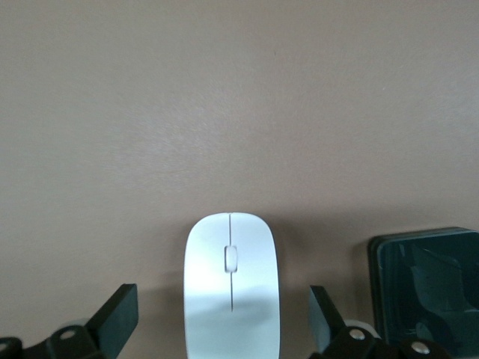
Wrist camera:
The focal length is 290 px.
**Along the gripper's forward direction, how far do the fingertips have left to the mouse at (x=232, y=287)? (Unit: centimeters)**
~0.7 centimeters

